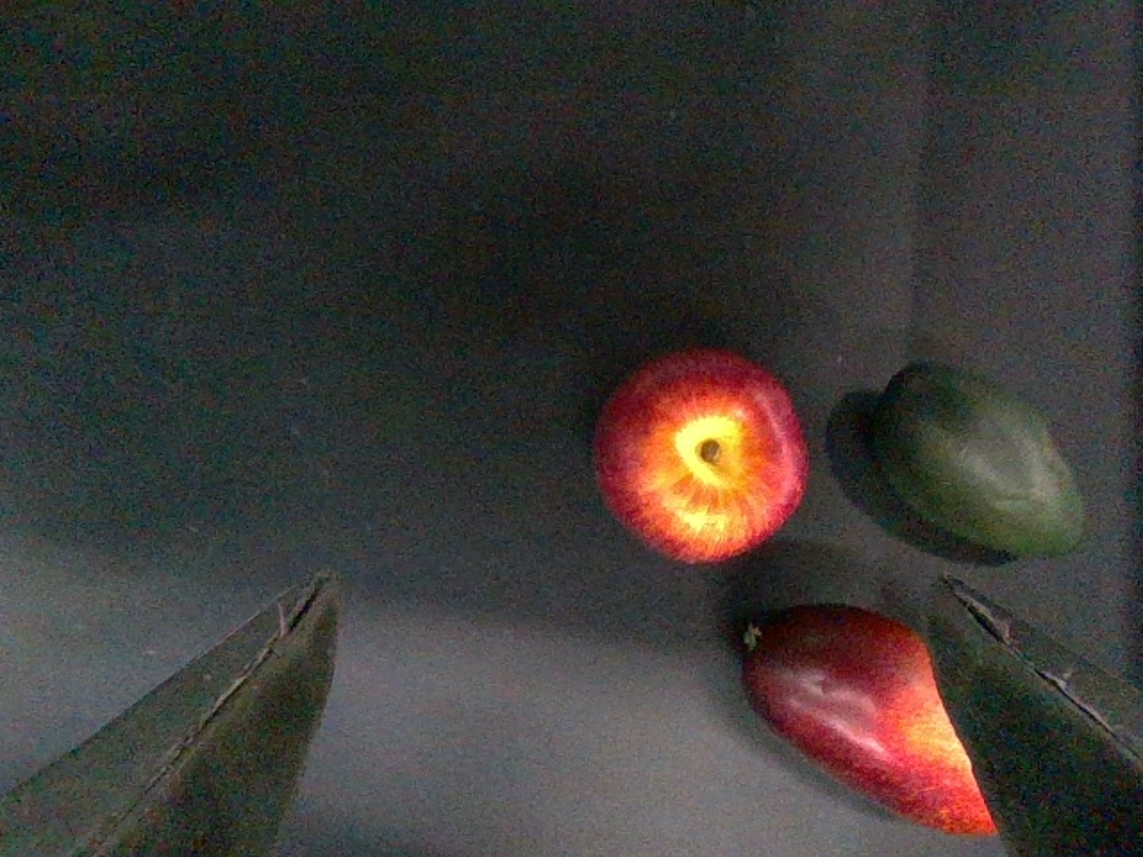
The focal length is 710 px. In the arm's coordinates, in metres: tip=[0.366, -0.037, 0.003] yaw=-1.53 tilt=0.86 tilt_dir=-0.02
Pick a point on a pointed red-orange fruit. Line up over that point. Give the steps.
Pointed red-orange fruit: at (858, 713)
Going straight down, the gripper lands at: (550, 655)
Gap right in the image ≈ 0.105 m
Gap up in the image ≈ -0.020 m
Image right, in the arm's axes = (cos(yaw), sin(yaw)) = (cos(-1.53), sin(-1.53)) = (0.041, -0.999)
Image up, in the arm's axes = (-sin(yaw), cos(yaw)) = (0.999, 0.041)
Move = gap right × image right + gap up × image up = 0.105 × (0.041, -0.999) + (-0.020) × (0.999, 0.041) = (-0.016, -0.106) m
New position = tip + move = (0.366, -0.037) + (-0.016, -0.106) = (0.350, -0.143) m
Length of the move = √((-0.016)² + (-0.106)²) = 0.107 m
Lined up to begin with (within 0.02 m)? 0.107 ≥ 0.02, so no
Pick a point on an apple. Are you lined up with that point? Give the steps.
Apple: at (700, 456)
Going straight down, the gripper lands at: (550, 655)
Gap right in the image ≈ 0.049 m
Gap up in the image ≈ 0.067 m
Image right, in the arm's axes = (cos(yaw), sin(yaw)) = (cos(-1.53), sin(-1.53)) = (0.041, -0.999)
Image up, in the arm's axes = (-sin(yaw), cos(yaw)) = (0.999, 0.041)
Move = gap right × image right + gap up × image up = 0.049 × (0.041, -0.999) + 0.067 × (0.999, 0.041) = (0.069, -0.046) m
New position = tip + move = (0.366, -0.037) + (0.069, -0.046) = (0.435, -0.083) m
Length of the move = √(0.069² + (-0.046)²) = 0.083 m
Lined up (within 0.02 m)? 0.083 ≥ 0.02, so no
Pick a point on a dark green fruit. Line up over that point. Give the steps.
Dark green fruit: at (977, 457)
Going straight down, the gripper lands at: (550, 655)
Gap right in the image ≈ 0.162 m
Gap up in the image ≈ 0.073 m
Image right, in the arm's axes = (cos(yaw), sin(yaw)) = (cos(-1.53), sin(-1.53)) = (0.041, -0.999)
Image up, in the arm's axes = (-sin(yaw), cos(yaw)) = (0.999, 0.041)
Move = gap right × image right + gap up × image up = 0.162 × (0.041, -0.999) + 0.073 × (0.999, 0.041) = (0.080, -0.159) m
New position = tip + move = (0.366, -0.037) + (0.080, -0.159) = (0.446, -0.196) m
Length of the move = √(0.080² + (-0.159)²) = 0.178 m
Lined up to begin with (within 0.02 m)? 0.178 ≥ 0.02, so no
